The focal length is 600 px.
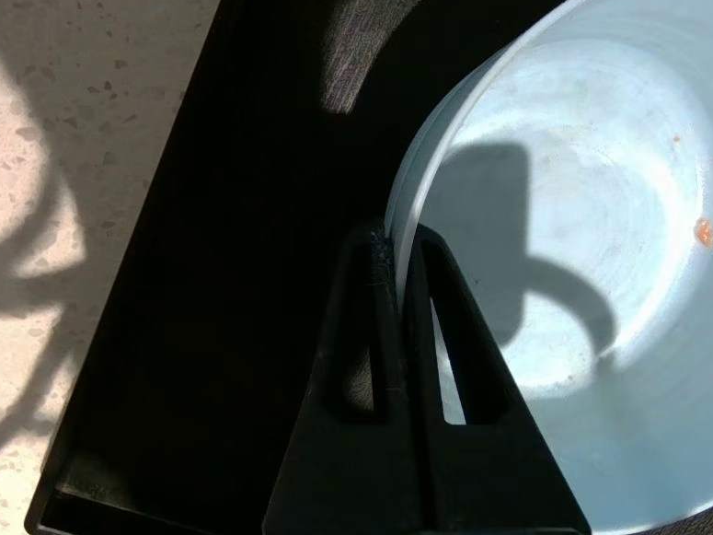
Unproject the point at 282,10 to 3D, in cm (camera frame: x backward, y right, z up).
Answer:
(-15.0, -1.9, 6.4)

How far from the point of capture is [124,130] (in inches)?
6.08

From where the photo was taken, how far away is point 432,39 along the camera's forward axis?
0.16 meters

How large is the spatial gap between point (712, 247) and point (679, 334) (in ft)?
0.08

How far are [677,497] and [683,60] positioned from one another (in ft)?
0.34

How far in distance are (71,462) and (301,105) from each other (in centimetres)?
12.3

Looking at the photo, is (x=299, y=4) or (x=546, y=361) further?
(x=546, y=361)

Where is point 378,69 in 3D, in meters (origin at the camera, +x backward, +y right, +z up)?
(-0.157, 0.005, 0.051)

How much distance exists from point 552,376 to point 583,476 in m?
0.04

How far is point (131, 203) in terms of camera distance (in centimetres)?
16.0

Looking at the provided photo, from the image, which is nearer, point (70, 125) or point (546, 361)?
point (70, 125)

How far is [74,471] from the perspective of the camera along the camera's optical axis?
6.95 inches

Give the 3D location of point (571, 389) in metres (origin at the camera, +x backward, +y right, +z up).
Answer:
(-0.176, 0.062, -0.036)

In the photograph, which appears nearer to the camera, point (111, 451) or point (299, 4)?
point (299, 4)

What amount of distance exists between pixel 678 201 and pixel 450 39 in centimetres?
7.8

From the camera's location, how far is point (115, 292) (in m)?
0.15

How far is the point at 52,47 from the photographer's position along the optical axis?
14.9 cm

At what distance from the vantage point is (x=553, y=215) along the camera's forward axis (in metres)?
0.17

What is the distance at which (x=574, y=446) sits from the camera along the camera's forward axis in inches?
6.28

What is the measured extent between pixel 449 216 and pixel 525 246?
0.080ft

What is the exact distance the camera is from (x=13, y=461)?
0.590 feet
